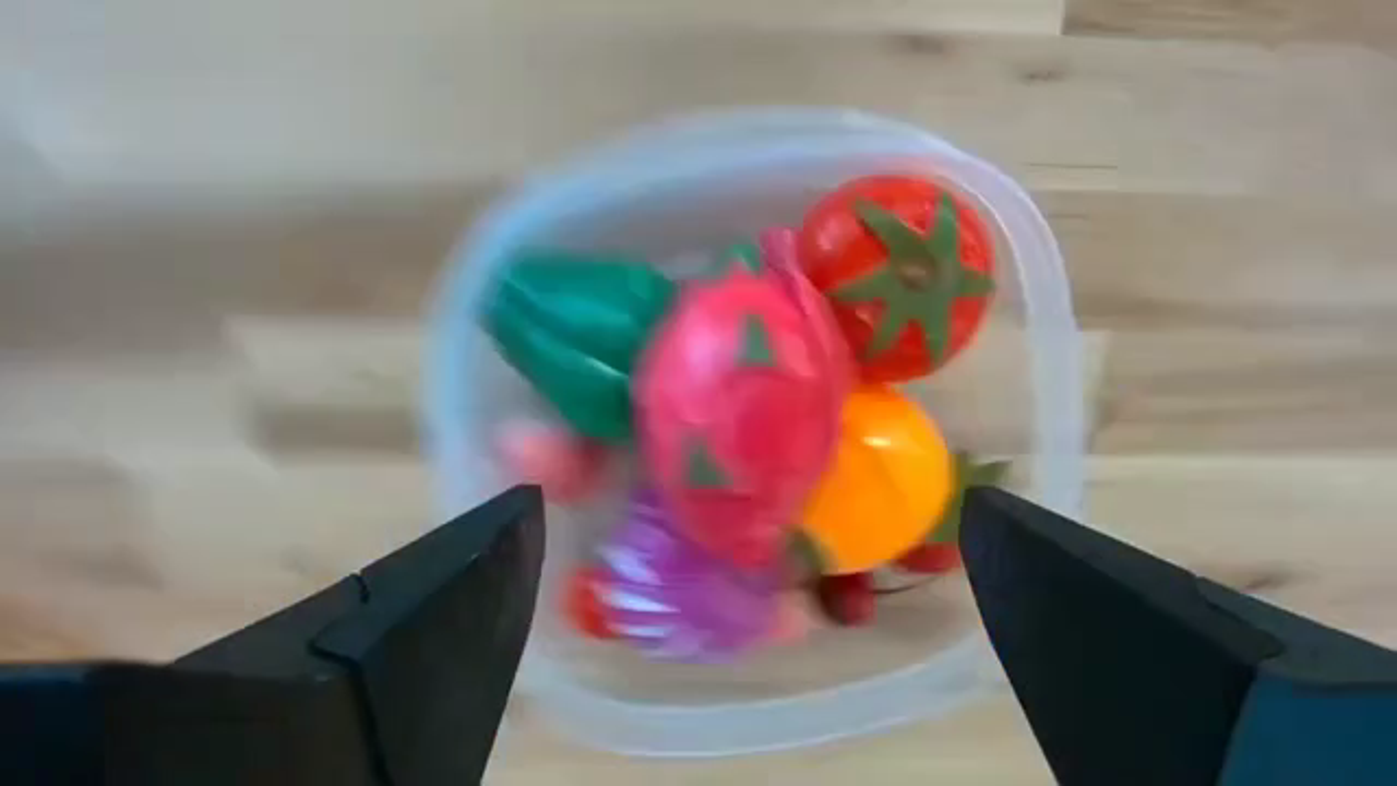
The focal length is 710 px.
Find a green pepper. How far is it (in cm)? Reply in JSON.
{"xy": [572, 330], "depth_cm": 18.1}
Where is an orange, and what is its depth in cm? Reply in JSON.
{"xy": [876, 481], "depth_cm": 18.5}
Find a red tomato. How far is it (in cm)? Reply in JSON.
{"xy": [896, 276], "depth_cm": 17.1}
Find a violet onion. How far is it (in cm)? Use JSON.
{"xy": [664, 590], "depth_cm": 19.5}
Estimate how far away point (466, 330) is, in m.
0.221
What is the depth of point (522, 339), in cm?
18.5
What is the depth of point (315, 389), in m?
0.224
